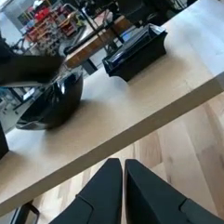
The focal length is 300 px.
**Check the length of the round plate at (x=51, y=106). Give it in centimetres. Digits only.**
7.8

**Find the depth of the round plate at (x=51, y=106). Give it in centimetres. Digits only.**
30.9

